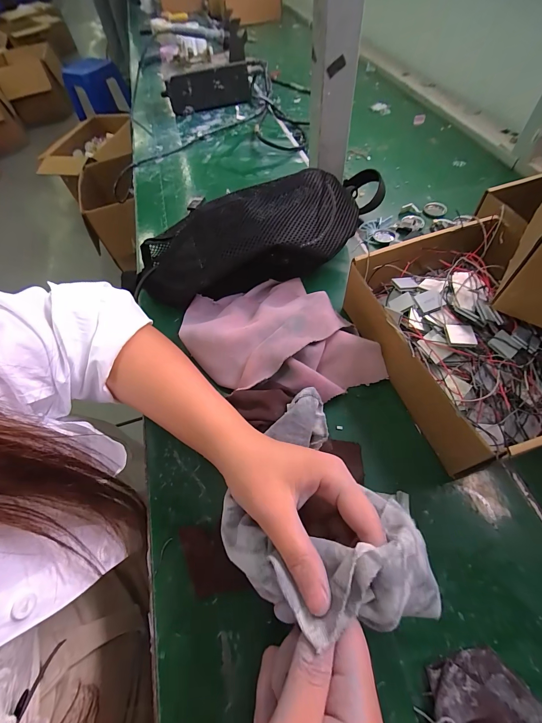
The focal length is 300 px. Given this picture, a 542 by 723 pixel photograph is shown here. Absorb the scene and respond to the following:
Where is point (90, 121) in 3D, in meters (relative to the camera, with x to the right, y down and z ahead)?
(-1.269, -1.685, 2.128)

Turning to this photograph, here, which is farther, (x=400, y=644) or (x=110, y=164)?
(x=110, y=164)

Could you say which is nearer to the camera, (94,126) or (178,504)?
(178,504)

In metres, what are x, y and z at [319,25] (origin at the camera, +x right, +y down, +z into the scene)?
(0.049, -0.337, 0.303)

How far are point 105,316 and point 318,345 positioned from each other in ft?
0.622

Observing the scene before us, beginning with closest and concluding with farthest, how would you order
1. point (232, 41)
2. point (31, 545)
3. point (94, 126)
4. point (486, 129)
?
point (31, 545), point (486, 129), point (232, 41), point (94, 126)

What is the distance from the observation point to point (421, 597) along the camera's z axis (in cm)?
17.4

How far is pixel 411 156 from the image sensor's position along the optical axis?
21.20 inches

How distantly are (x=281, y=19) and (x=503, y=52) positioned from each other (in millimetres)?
783

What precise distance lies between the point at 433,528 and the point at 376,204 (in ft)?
1.305

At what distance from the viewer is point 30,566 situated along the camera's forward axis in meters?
0.175

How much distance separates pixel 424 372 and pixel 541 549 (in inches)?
6.07

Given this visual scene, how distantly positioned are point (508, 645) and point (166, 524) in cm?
25.0

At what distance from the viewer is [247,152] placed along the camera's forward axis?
1.875ft

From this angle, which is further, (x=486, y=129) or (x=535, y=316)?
(x=486, y=129)

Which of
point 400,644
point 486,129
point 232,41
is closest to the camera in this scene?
point 400,644

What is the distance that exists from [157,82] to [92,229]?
633 mm

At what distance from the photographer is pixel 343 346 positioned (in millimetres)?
283

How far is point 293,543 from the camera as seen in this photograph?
0.163 meters

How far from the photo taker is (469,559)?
0.727 feet

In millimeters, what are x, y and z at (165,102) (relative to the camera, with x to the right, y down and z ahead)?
(-272, -669, 783)

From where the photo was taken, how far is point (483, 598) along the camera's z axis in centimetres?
21.0

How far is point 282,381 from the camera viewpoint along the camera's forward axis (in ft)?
0.917
